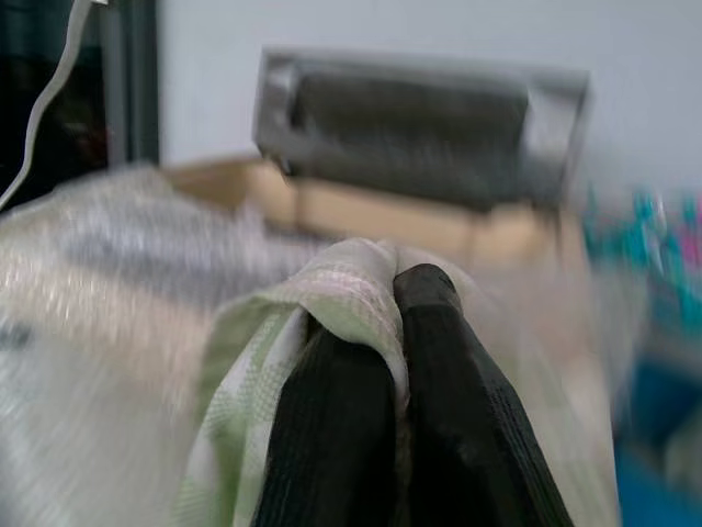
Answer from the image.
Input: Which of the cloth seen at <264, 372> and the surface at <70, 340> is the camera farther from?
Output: surface at <70, 340>
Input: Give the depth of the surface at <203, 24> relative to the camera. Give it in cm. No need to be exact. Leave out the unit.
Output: 84
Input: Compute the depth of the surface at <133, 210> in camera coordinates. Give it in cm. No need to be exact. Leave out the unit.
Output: 35
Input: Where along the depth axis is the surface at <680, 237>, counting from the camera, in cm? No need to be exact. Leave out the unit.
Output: 47
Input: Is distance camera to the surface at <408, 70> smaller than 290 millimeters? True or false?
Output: false
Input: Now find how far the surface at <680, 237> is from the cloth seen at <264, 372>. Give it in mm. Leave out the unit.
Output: 545
